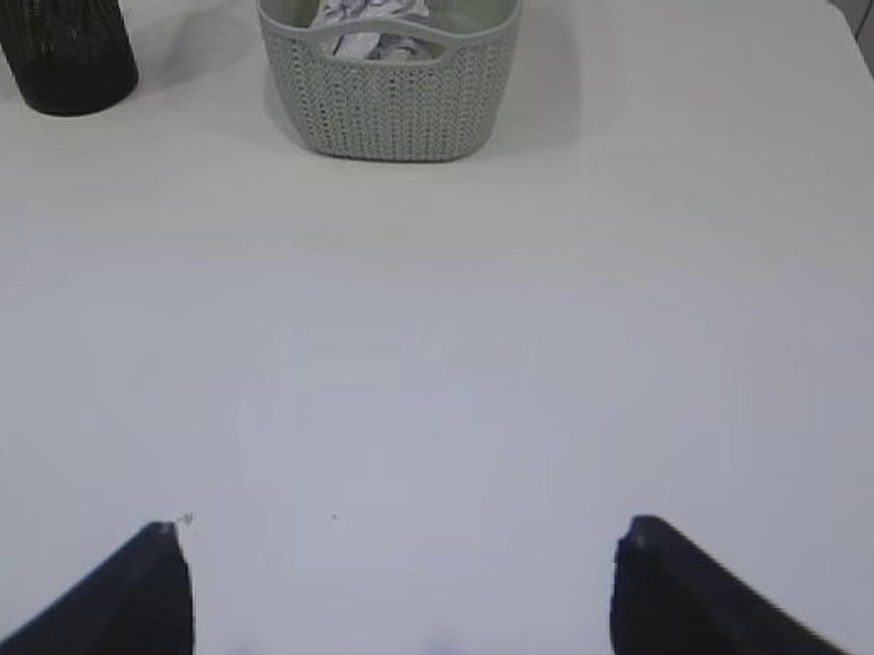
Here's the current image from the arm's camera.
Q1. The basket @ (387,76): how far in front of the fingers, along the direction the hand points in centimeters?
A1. 39.0

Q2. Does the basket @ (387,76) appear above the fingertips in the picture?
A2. yes

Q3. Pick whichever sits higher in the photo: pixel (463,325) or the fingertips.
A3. pixel (463,325)

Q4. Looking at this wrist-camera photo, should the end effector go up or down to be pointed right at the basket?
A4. up

